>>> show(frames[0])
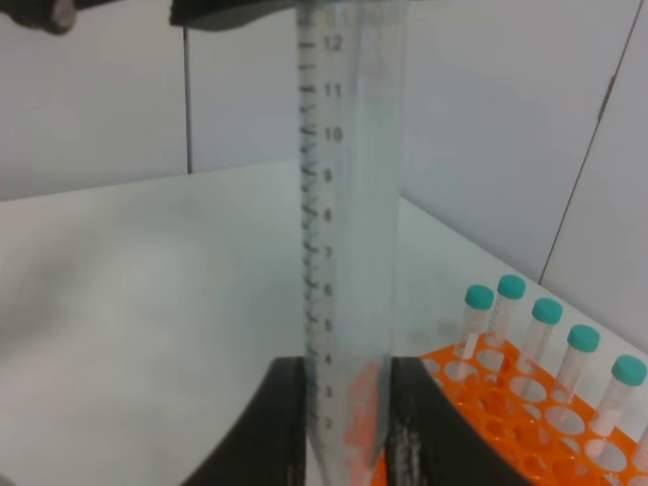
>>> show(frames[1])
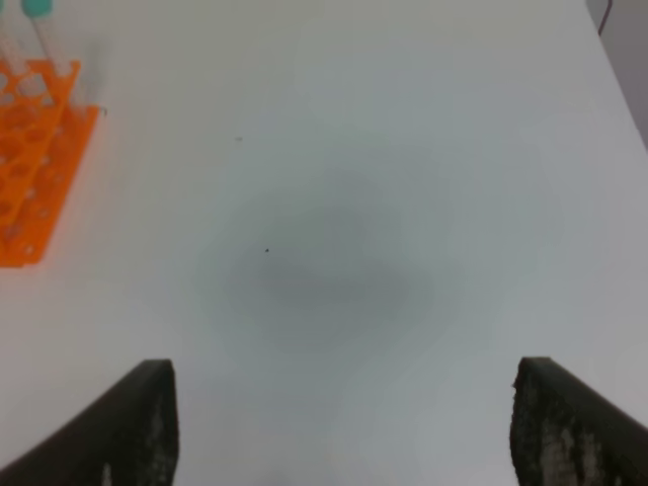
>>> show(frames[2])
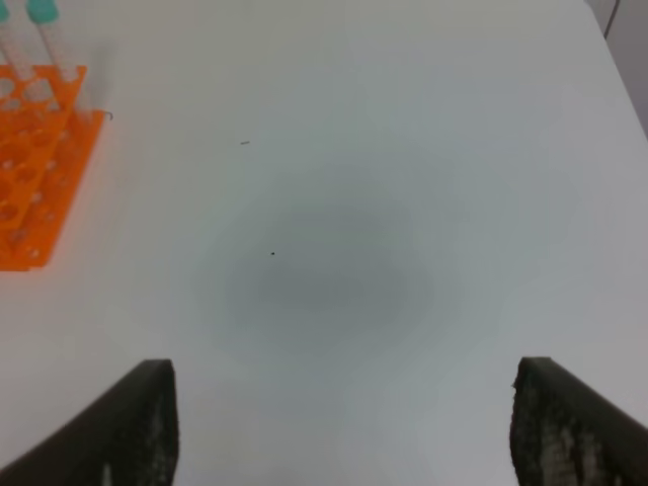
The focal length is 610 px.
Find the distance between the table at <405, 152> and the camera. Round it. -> approximately 53 cm
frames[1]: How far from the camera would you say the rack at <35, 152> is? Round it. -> approximately 45 cm
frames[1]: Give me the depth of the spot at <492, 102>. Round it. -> approximately 56 cm
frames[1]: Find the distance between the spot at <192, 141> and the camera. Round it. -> approximately 53 cm
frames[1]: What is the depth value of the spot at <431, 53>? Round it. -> approximately 61 cm
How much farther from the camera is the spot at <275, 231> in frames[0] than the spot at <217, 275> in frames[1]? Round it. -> 33 cm
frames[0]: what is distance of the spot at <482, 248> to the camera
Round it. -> approximately 84 cm
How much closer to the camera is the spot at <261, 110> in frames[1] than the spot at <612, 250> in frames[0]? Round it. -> 13 cm
